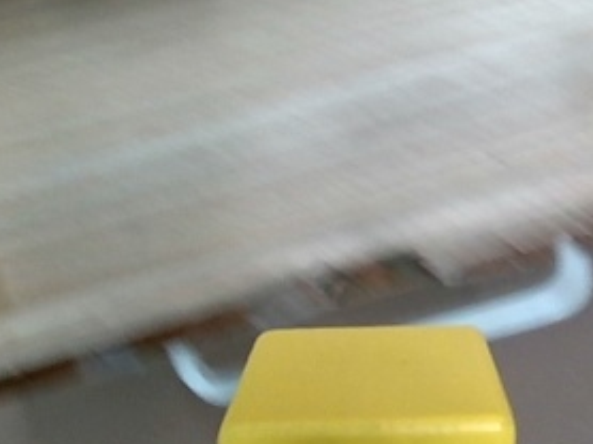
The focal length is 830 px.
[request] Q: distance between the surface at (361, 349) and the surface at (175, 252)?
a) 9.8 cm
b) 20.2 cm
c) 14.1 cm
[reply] b
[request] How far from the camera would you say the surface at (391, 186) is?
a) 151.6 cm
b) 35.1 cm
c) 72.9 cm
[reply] b
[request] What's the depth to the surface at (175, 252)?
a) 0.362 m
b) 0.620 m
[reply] a
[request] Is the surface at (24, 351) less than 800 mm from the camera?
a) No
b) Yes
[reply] b
